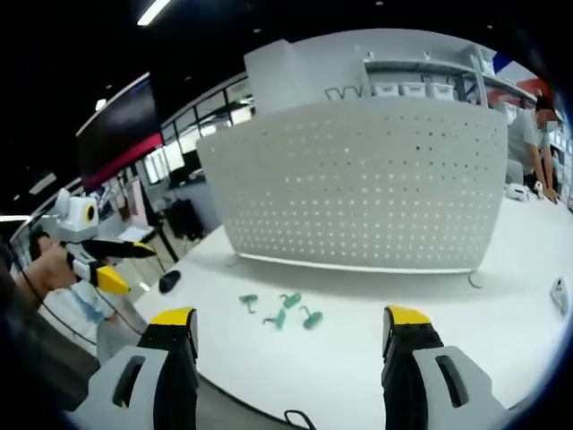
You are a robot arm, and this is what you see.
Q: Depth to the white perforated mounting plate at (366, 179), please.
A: about 31.8 cm
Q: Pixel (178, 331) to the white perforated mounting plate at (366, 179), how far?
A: about 34.0 cm
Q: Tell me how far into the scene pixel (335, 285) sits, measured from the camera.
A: about 40.7 cm
